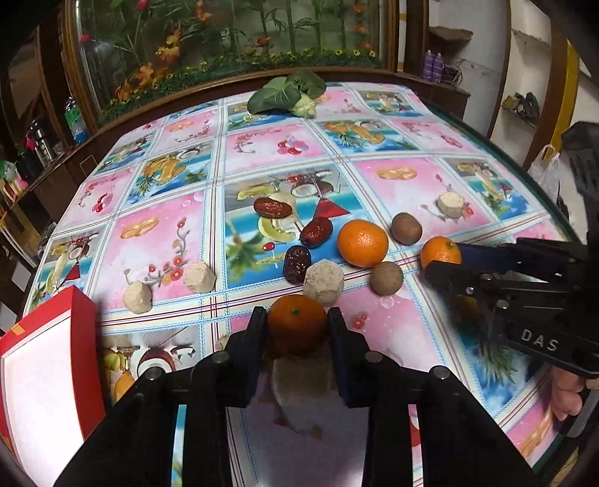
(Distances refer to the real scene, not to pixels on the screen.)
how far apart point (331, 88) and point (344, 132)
22.4 centimetres.
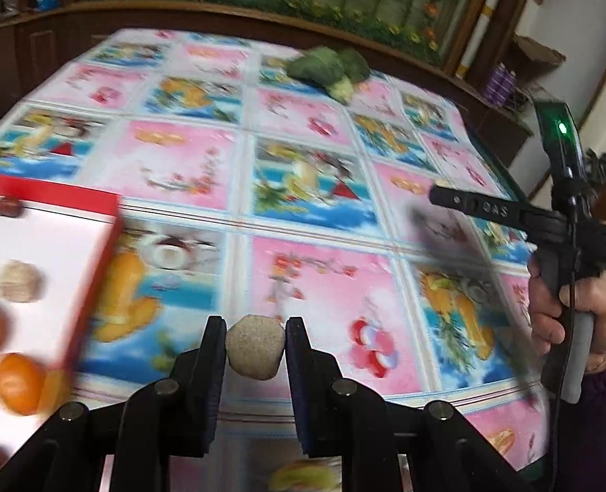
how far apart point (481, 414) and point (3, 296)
34.4 centimetres.
